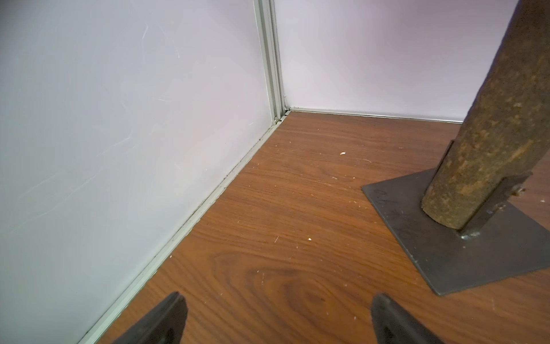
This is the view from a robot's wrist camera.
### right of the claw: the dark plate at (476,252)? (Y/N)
Y

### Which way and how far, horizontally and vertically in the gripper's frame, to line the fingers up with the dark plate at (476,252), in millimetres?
Go 205 millimetres right and 57 millimetres down.

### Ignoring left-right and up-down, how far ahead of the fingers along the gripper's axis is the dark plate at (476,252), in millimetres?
About 84 millimetres, forward only.

